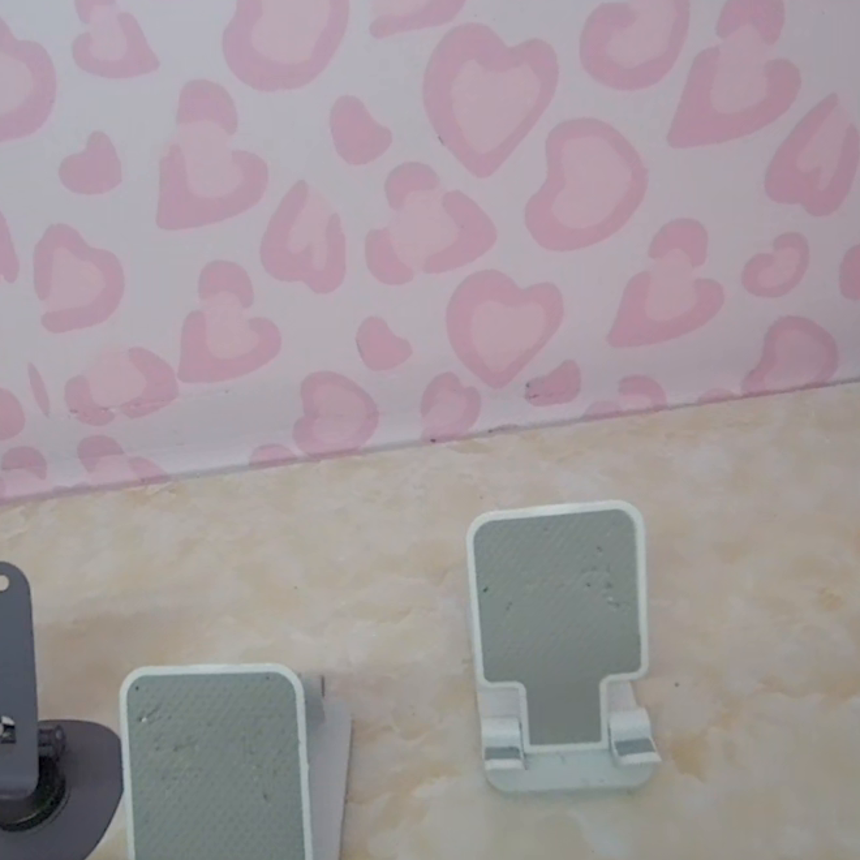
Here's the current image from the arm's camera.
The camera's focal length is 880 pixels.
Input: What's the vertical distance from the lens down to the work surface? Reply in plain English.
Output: It's 11.9 inches up.
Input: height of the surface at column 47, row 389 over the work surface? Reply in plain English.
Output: It's 2.1 inches up.
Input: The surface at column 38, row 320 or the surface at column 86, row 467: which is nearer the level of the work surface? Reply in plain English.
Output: The surface at column 86, row 467 is lower.
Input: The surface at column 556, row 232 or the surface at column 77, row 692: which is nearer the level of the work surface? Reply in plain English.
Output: The surface at column 77, row 692 is lower.
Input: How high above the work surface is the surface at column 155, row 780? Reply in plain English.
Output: It's 2.6 inches up.
